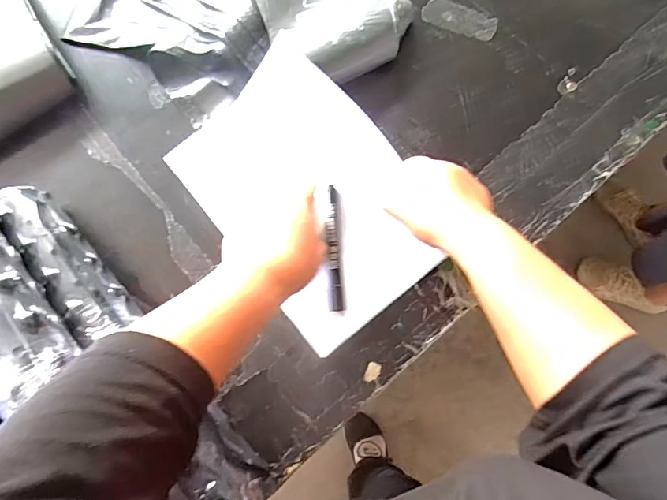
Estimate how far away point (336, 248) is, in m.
0.49
